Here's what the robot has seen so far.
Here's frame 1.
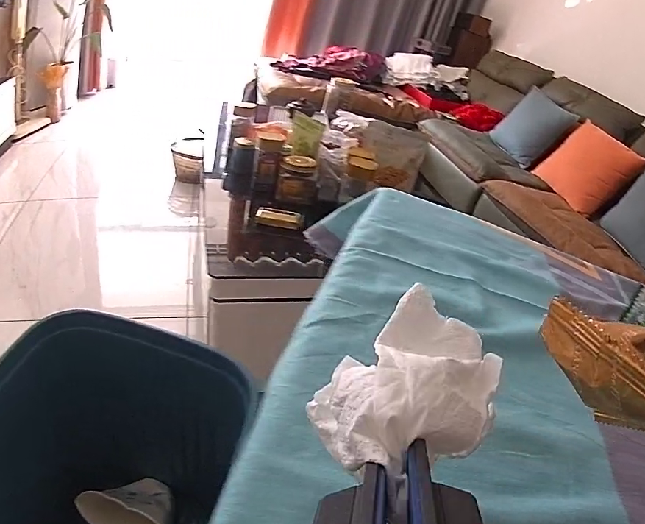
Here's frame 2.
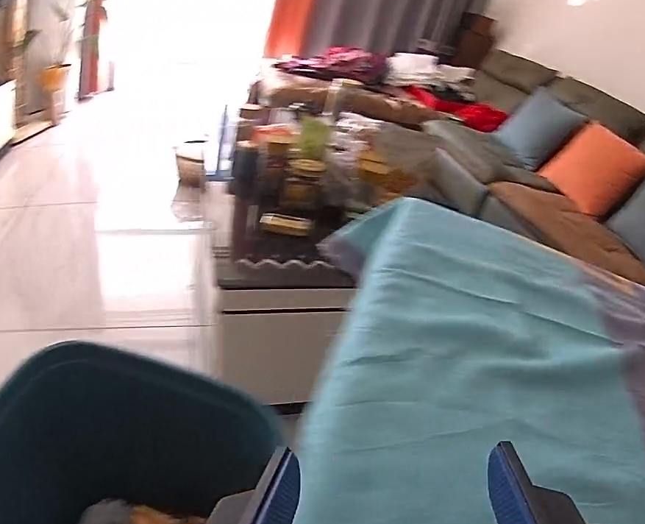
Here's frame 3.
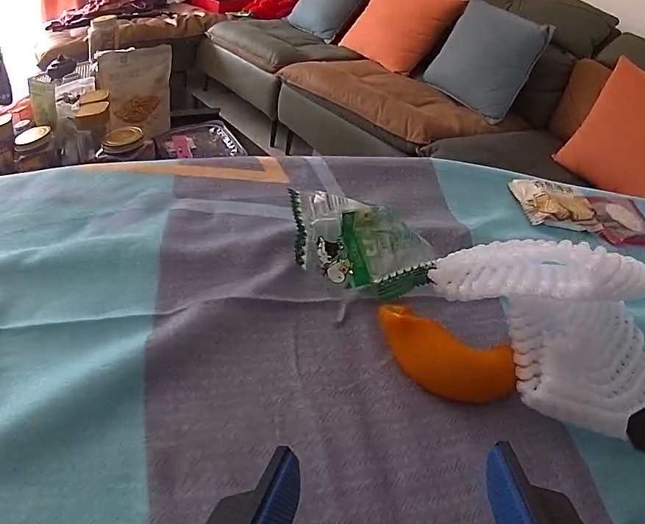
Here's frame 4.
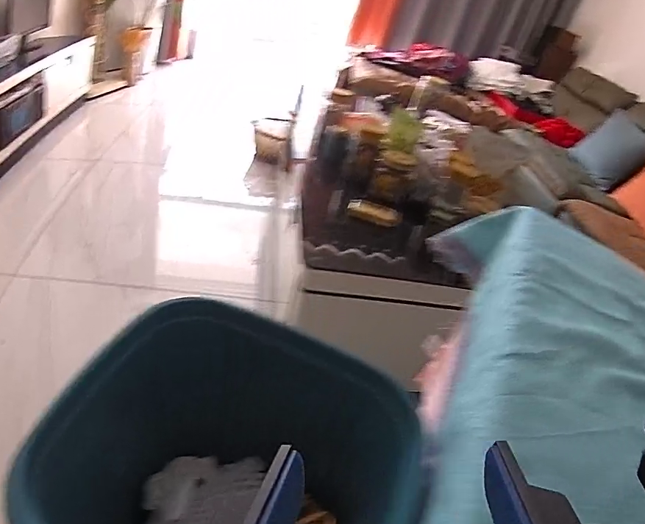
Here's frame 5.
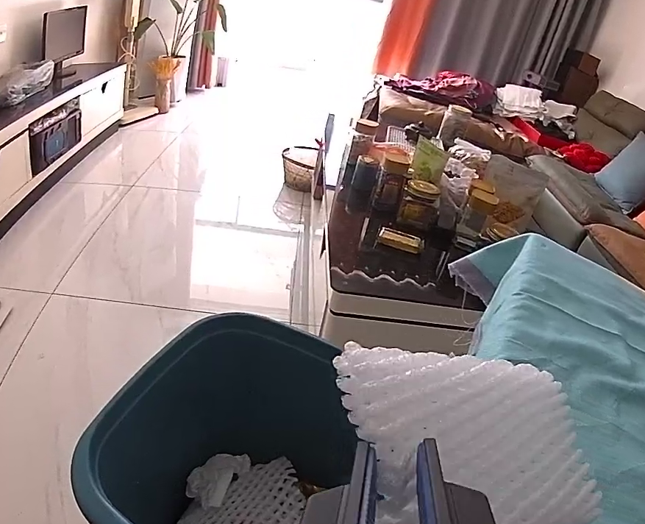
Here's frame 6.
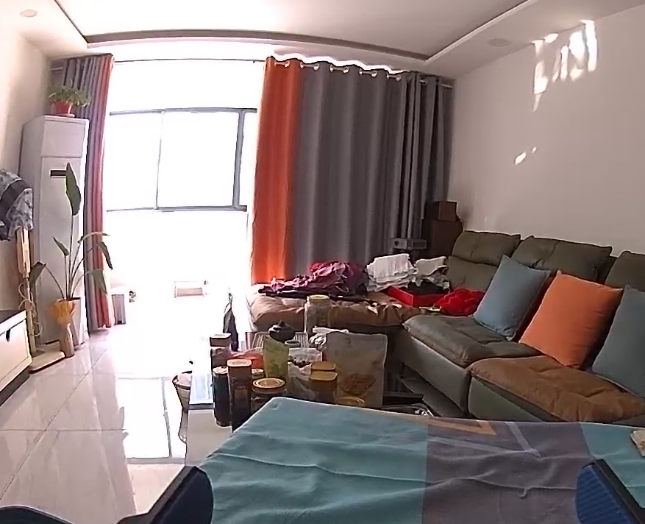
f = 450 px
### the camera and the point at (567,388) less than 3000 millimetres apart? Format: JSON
{"estimate": true}

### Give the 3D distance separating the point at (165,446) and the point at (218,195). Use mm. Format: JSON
{"estimate_mm": 2731}

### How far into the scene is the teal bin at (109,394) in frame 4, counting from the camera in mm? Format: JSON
{"estimate_mm": 217}

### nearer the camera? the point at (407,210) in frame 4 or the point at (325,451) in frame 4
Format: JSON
{"estimate": "point at (325,451) in frame 4"}

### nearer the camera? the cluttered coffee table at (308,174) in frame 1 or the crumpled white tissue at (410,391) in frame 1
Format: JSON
{"estimate": "crumpled white tissue"}

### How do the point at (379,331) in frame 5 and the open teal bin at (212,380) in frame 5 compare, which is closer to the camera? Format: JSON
{"estimate": "open teal bin at (212,380) in frame 5"}

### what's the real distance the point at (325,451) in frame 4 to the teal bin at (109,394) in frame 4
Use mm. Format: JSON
{"estimate_mm": 133}

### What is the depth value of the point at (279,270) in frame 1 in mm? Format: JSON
{"estimate_mm": 819}

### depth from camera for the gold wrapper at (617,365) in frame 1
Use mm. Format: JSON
{"estimate_mm": 129}

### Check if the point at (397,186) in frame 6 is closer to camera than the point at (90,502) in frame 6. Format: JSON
{"estimate": false}

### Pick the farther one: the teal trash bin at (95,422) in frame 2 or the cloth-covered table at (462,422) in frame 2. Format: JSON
{"estimate": "teal trash bin"}

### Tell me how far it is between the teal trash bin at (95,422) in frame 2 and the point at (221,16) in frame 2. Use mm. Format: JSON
{"estimate_mm": 4302}

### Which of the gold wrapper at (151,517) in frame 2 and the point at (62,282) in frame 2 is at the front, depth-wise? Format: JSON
{"estimate": "gold wrapper at (151,517) in frame 2"}

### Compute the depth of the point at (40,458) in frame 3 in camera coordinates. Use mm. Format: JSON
{"estimate_mm": 116}

